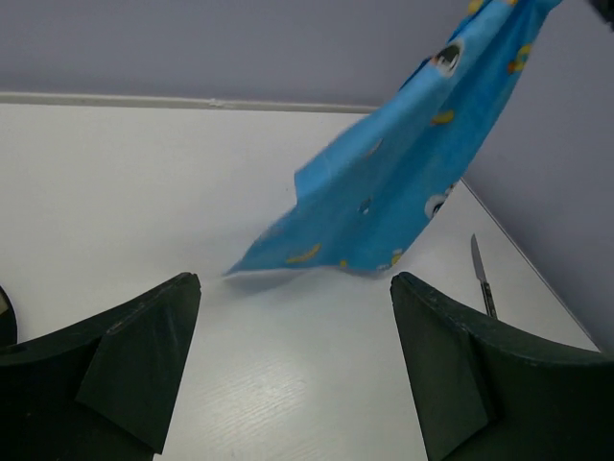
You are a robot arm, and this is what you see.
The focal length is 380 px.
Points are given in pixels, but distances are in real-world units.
Between the spot at pixel (252, 211) and the spot at pixel (401, 149), the distance is 25 centimetres.
The image puts the spot at pixel (370, 323) at a depth of 51 centimetres.
The range from the camera to the spot at pixel (187, 28) is 55 centimetres.
From the viewpoint of this photo, the spot at pixel (401, 149) is 37 centimetres away.
